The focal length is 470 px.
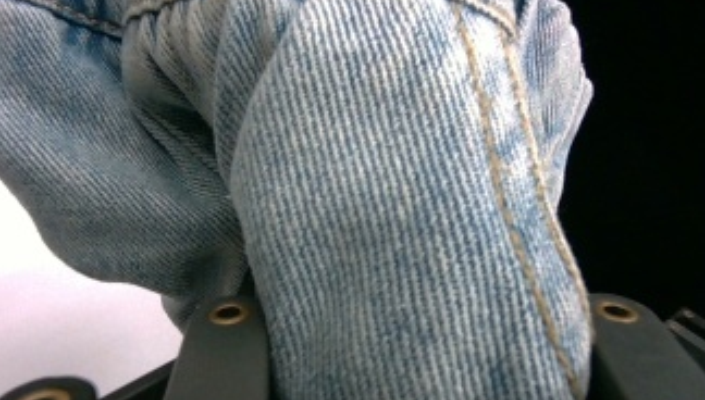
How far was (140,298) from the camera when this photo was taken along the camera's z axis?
0.888ft

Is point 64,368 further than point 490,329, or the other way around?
point 64,368

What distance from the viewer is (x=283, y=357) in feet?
0.237

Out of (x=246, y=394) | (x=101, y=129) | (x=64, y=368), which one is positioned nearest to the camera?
(x=246, y=394)

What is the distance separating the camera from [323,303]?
0.070 meters

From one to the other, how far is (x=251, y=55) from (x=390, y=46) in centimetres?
2.3

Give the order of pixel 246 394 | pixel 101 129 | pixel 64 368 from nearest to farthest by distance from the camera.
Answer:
pixel 246 394 < pixel 101 129 < pixel 64 368

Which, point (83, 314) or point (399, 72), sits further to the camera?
point (83, 314)

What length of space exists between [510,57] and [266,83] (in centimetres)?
3.8

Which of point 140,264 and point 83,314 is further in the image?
point 83,314

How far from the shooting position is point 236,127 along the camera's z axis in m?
0.081

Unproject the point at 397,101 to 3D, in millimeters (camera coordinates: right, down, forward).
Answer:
(6, -14, 67)

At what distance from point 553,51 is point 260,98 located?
5.6cm

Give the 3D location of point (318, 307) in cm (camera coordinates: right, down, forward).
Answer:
(-0.5, 1.6, 7.0)

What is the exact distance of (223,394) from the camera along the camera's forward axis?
0.199 feet

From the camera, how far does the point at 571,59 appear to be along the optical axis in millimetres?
91

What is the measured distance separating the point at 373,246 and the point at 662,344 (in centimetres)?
4.4

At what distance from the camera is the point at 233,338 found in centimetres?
7.3

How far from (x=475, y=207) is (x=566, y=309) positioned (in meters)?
0.019

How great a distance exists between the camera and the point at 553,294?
0.213 feet

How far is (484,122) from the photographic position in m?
0.068

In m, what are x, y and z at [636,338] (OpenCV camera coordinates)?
(0.042, 0.020, 0.069)
